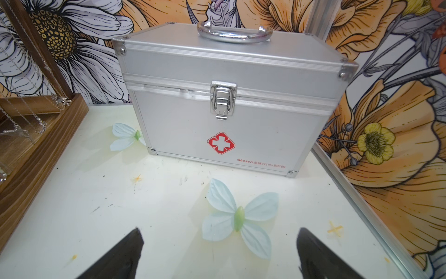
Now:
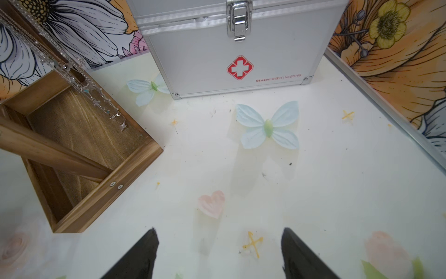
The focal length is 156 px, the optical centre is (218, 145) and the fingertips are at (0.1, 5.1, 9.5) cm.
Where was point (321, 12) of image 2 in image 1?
[304, 117]
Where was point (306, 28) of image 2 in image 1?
[289, 126]
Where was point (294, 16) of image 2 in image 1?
[277, 113]
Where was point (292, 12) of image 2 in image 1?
[275, 108]
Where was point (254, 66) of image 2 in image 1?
[236, 145]
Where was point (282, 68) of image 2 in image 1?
[265, 155]
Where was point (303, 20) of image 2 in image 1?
[286, 118]
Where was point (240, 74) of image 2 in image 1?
[221, 149]
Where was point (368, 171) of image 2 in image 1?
out of view
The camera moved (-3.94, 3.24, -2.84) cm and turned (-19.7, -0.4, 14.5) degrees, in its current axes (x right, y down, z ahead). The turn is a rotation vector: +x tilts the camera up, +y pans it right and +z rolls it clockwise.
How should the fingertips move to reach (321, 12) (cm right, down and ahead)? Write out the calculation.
Same point in image 1: (304, 117)
Lens distortion: small
With the camera's turn undone = (304, 117) rotated by (19.7, 0.4, -14.5) degrees = (301, 30)
Parallax in x = 301 - 321 = -20 px
Pixels from centre = 301 - 218 = 83 px
Depth = (focal length × move right - pixels from centre × move ahead) / parallax = (156 × (-3.94) - 83 × (-2.84)) / (-20) = (-614.64 - (-235.72)) / (-20) = -378.92 / (-20) = 18.9 cm
Right of the camera ≈ 12.4 cm
Down from the camera ≈ -15.0 cm
From the fingertips = (right, down, depth) - fingertips = (12.4, -15.0, 18.9) - (0.1, 5.1, 9.5) = (12.3, -20.1, 9.4) cm
Between the fingers? no
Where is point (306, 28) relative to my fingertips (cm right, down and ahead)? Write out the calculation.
Same point in image 1: (289, 126)
Lens distortion: small
With the camera's turn undone = (289, 126) rotated by (19.7, 0.4, -14.5) degrees = (285, 46)
Parallax in x = 285 - 306 = -21 px
Pixels from centre = 285 - 218 = 67 px
Depth = (focal length × move right - pixels from centre × move ahead) / parallax = (156 × (-3.94) - 67 × (-2.84)) / (-21) = (-614.64 - (-190.28)) / (-21) = -424.36 / (-21) = 20.2 cm
Right of the camera ≈ 11.4 cm
Down from the camera ≈ -14.2 cm
From the fingertips = (right, down, depth) - fingertips = (11.4, -14.2, 20.2) - (0.1, 5.1, 9.5) = (11.3, -19.3, 10.7) cm
Between the fingers? no
